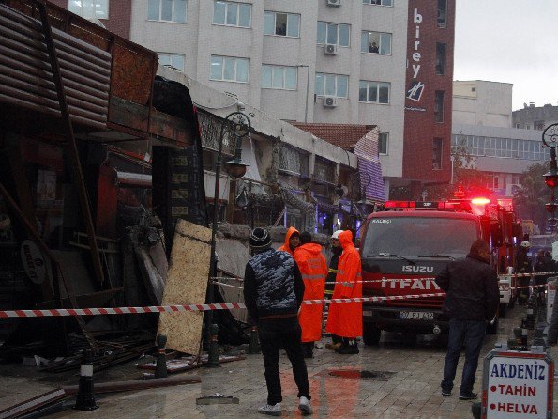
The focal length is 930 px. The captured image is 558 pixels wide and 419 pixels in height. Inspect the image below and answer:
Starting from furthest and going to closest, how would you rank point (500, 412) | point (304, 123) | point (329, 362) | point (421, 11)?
point (421, 11)
point (304, 123)
point (329, 362)
point (500, 412)

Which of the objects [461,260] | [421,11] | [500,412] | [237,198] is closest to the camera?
[500,412]

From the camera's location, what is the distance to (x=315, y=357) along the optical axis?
13.9 metres

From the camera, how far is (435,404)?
9800 millimetres

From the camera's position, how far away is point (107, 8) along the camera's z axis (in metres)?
46.1

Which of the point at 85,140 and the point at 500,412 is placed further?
the point at 85,140

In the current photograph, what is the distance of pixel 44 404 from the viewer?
8.52 meters

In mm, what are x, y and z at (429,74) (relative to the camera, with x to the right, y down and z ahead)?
(8614, -7678, 53120)

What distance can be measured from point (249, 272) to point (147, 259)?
17.7 ft

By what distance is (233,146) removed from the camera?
81.7 ft

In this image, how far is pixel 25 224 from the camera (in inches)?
435

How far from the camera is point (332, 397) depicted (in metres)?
10.0

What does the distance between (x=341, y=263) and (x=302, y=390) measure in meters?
5.55

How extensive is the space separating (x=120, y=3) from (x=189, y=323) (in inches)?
1430

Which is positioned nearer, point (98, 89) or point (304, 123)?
point (98, 89)

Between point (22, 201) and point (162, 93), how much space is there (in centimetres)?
333

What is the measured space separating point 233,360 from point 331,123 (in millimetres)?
34083

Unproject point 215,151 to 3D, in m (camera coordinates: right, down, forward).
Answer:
(-1.64, -1.48, 23.93)

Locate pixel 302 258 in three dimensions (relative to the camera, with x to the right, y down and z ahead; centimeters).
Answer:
(34, 71, 1348)

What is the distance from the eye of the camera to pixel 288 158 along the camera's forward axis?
29.8 meters

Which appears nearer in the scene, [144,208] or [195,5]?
[144,208]

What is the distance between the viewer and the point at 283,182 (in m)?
29.3

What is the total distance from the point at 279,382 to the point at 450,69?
48.2 meters
